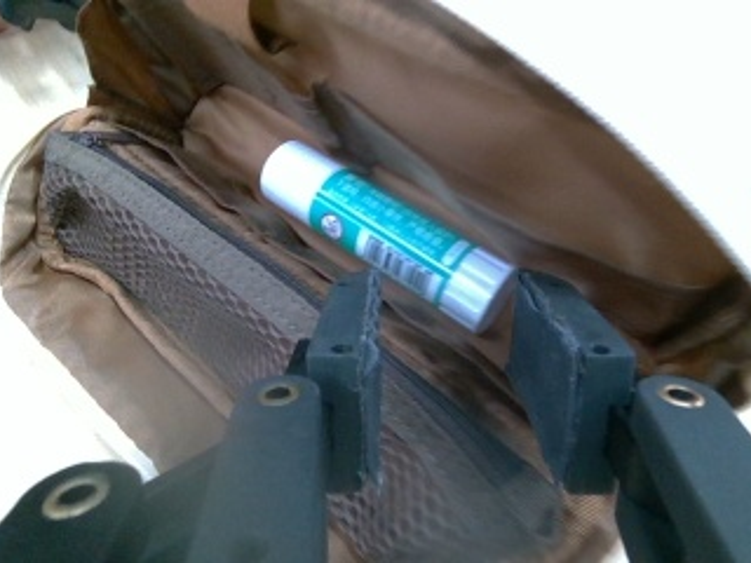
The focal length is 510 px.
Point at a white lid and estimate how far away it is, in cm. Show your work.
Location: (477, 289)
Opposite edges: (453, 273), (500, 305)
Span in the image = √((500 - 453)² + (305 - 273)²) = 57 px
Real span ≈ 1.2 cm
Distance from the camera = focal length × real span / span in the image = 510 × 1.2 / 57 = 10.7 cm
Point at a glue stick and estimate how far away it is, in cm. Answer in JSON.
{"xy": [381, 228], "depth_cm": 13.7}
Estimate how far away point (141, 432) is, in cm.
16.2
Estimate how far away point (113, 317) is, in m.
0.175
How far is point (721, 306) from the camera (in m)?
0.096
